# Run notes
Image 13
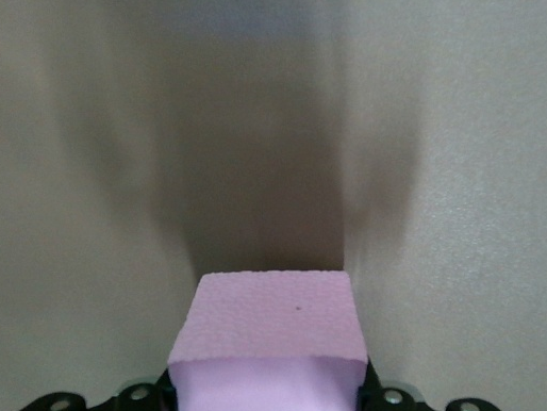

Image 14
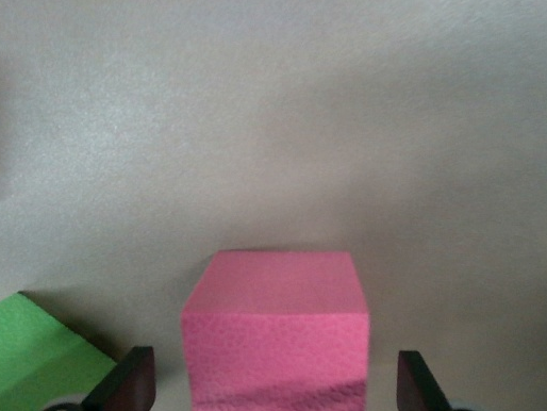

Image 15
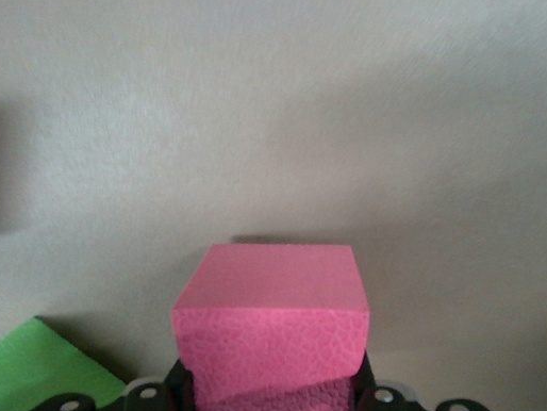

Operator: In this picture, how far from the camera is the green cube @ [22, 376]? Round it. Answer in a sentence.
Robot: The distance from the camera to the green cube @ [22, 376] is 0.18 meters.
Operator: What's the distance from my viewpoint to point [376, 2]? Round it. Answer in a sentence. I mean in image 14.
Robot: The distance from the camera to point [376, 2] comes out to 0.16 meters.
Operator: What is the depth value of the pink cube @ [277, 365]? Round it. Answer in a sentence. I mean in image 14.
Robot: The distance from the camera to the pink cube @ [277, 365] is 0.13 meters.
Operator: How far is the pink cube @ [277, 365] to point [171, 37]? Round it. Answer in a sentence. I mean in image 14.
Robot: Measured in 3D, the distance from the pink cube @ [277, 365] to point [171, 37] is 0.13 meters.
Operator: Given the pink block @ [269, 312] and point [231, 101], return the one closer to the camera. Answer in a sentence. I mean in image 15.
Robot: In the depth comparison of the pink block @ [269, 312] and point [231, 101], the closer one is the pink block @ [269, 312].
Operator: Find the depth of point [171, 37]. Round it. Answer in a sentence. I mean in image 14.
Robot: As far as I can tell, point [171, 37] is 0.17 meters from the camera.
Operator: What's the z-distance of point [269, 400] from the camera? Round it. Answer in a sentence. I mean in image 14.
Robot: The camera depth at point [269, 400] is 0.13 meters.
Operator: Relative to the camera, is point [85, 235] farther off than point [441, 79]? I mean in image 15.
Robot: Yes
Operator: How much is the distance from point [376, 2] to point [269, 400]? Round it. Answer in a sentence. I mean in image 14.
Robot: The real-world distance between point [376, 2] and point [269, 400] is approximately 0.15 meters.
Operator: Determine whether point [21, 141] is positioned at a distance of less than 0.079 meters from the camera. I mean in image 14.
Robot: No
